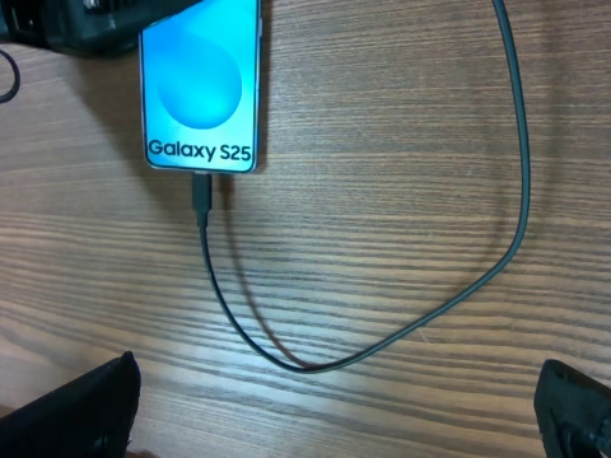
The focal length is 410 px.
[request] Check whether the distance from the camera to the spot at pixel [38, 286] is below 8.1 inches.
[reply] Nope
[request] Check whether the distance from the camera to the spot at pixel [167, 68] is below 20 inches.
[reply] Yep
[request] Check whether the distance from the camera to the spot at pixel [56, 326] is below 20 inches.
[reply] Yep
